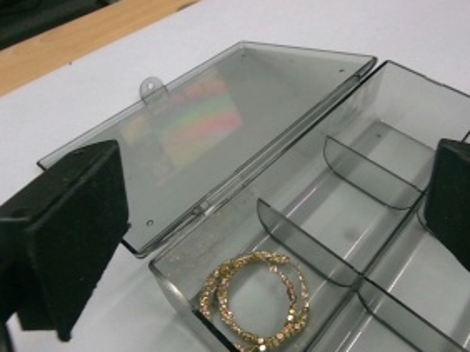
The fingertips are 3.4 in off the table.
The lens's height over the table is 6.9 in.
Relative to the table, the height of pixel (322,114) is 1.7 in.
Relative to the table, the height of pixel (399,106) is 0.8 in.
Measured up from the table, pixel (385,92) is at 1.0 in.
